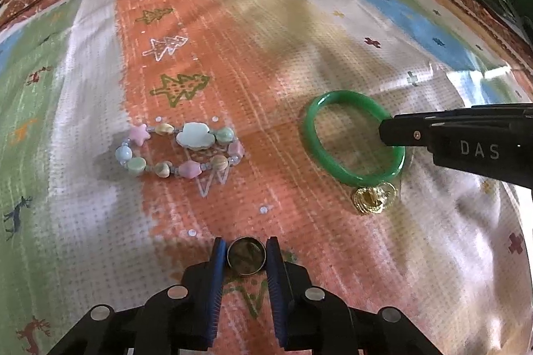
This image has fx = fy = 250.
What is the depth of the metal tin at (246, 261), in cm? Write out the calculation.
Physical span ≈ 2.0 cm
Endpoints: (246, 236), (246, 276)
Apparent span = 276 - 236 = 40 px
Distance = focal length · physical span / apparent span = 250 · 2.0 / 40 = 12.5 cm
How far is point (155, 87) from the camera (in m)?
0.165
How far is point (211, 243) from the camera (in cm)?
12.1
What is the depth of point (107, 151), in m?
0.140
